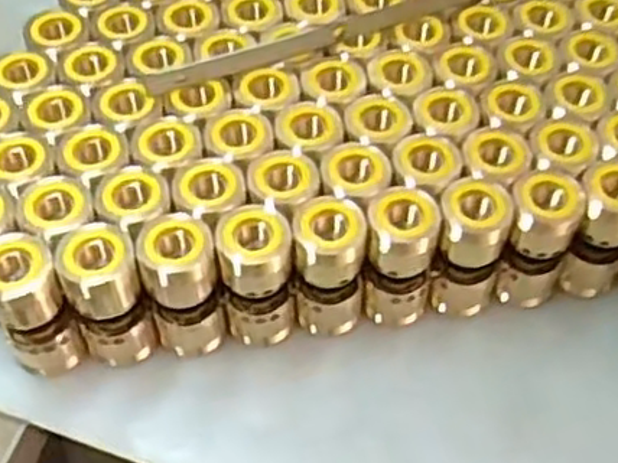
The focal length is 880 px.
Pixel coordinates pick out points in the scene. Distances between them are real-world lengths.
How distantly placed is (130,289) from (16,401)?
106 millimetres

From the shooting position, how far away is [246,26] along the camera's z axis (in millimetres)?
588

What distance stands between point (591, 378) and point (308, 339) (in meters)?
0.178

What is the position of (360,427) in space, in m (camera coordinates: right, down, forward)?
(0.029, 0.112, 0.499)

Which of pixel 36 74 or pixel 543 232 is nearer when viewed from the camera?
pixel 543 232

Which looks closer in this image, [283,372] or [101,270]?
[101,270]

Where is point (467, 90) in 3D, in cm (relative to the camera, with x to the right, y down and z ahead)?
(9.8, -8.8, 54.4)

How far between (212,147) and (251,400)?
149mm

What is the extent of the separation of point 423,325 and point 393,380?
0.161 ft

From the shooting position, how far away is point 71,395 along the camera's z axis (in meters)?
0.524

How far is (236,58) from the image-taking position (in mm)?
556

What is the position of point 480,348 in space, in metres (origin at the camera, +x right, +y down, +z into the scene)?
(0.108, 0.074, 0.549)

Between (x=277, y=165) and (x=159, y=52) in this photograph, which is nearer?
(x=277, y=165)

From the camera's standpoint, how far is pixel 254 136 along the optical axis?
20.70 inches

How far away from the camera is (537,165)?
1.696ft

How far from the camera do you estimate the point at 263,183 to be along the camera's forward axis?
505mm

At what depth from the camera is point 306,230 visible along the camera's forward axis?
482 millimetres

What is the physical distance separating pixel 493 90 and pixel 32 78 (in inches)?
11.19

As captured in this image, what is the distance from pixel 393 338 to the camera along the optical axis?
0.547 meters

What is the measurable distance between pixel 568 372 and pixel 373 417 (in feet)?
0.429

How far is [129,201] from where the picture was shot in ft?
1.631
